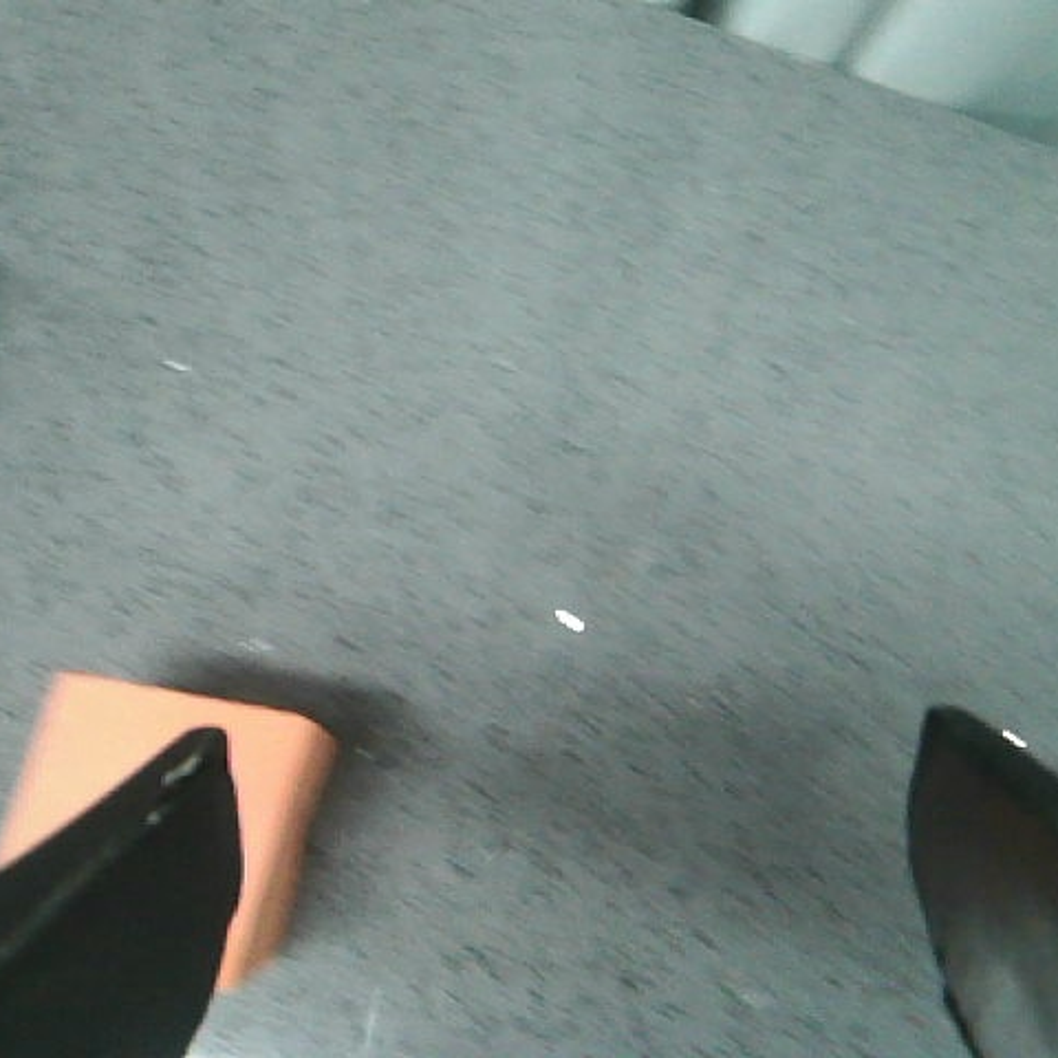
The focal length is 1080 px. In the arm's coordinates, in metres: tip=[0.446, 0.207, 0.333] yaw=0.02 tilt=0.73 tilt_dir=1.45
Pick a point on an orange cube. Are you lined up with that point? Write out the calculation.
Orange cube: at (115, 739)
Where the gripper would land if it went straight down: (506, 877)
Gap right in the picture ≈ -0.092 m
Gap up in the picture ≈ 0.029 m
Picture right, in the arm's axes = (cos(yaw), sin(yaw)) = (cos(0.02), sin(0.02)) = (1.000, 0.020)
Picture up, in the arm's axes = (-sin(yaw), cos(yaw)) = (-0.020, 1.000)
Move = gap right × picture right + gap up × picture up = -0.092 × (1.000, 0.020) + 0.029 × (-0.020, 1.000) = (-0.093, 0.027) m
Target = tip + move = (0.446, 0.207) + (-0.093, 0.027) = (0.353, 0.234) m
Length of the move = √((-0.093)² + 0.027²) = 0.097 m
Lined up (within 0.02 m)? 0.097 ≥ 0.02, so no
